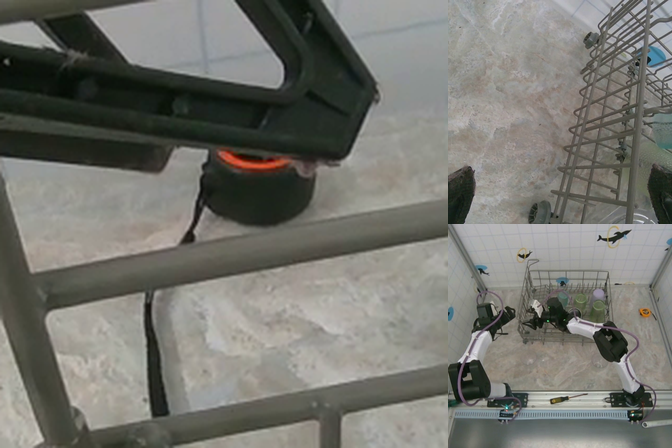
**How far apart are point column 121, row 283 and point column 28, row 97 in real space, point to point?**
26 millimetres

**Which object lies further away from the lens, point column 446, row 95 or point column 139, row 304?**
point column 446, row 95

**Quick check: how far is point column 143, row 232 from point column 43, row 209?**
61 millimetres

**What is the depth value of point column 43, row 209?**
438 millimetres

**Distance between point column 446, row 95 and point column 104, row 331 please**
320 millimetres

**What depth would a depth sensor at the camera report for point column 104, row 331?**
365 millimetres

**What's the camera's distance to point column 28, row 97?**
101 millimetres

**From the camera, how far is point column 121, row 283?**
97 millimetres

